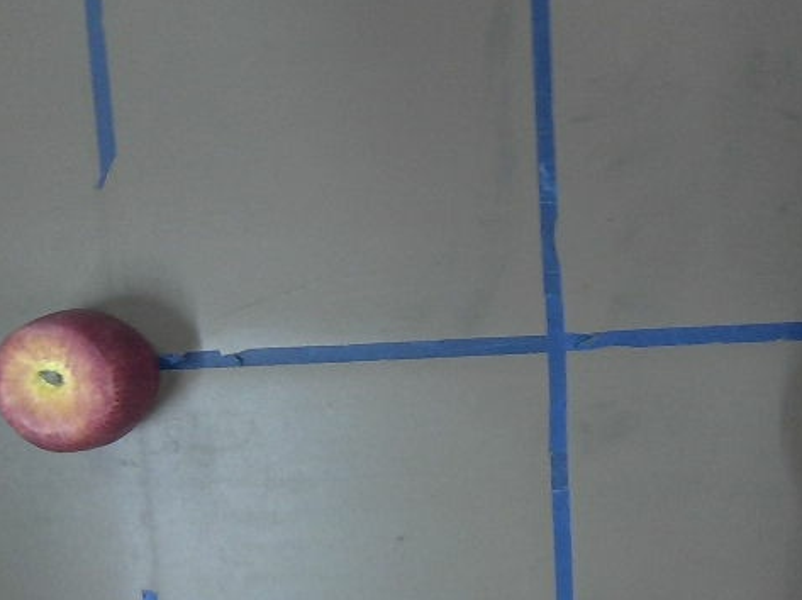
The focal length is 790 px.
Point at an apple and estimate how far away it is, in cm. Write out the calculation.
Pixel: (75, 377)
Edges: (53, 314), (97, 446)
Size in the image = √((97 − 53)² + (446 − 314)²) = 139 px
Physical size ≈ 7.0 cm
Distance from the camera = focal length × physical size / size in the image = 790 × 7.0 / 139 = 39.8 cm
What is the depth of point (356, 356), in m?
0.444
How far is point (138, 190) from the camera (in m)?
0.440
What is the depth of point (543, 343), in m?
0.436
